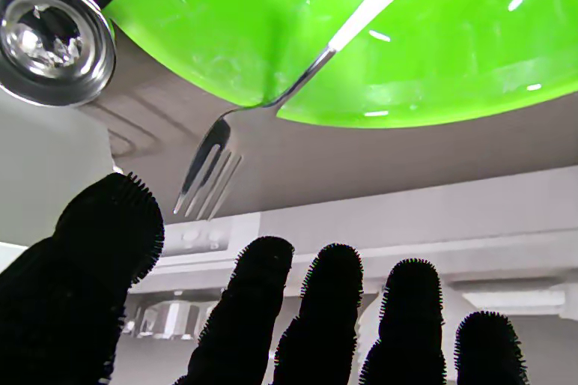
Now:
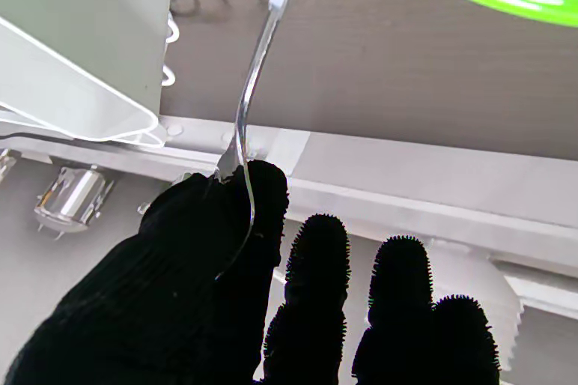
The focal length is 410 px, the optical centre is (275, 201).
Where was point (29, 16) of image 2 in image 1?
[7, 230]
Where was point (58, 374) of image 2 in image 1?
on the gripper
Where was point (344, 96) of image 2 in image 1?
[279, 180]
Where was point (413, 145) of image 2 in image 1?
[352, 200]
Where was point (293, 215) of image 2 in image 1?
hidden
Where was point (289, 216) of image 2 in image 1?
hidden
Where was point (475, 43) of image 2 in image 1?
hidden
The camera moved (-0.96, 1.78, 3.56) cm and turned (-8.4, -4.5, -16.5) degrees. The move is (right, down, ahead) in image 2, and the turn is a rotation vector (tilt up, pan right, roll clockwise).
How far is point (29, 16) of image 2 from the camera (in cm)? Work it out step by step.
In image 1: (7, 230)
Lens distortion: small
With the camera's turn undone = (7, 230) rotated by (8.4, 4.5, 16.5) degrees = (58, 100)
Shift in y = 100 - 16 = 84 px
Pixels from centre = 100 - 201 = -101 px
Depth = (focal length · move down - pixels from centre · move ahead) / shift = (410 · 1.78 - (-101) · 3.56) / 84 = (729.8 - (-359.56)) / 84 = 1089.36 / 84 = 13.0 cm
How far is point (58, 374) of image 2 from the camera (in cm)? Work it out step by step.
In image 1: it moves with the camera, so can't triangulate
Depth by eye ≈ 6.0 cm
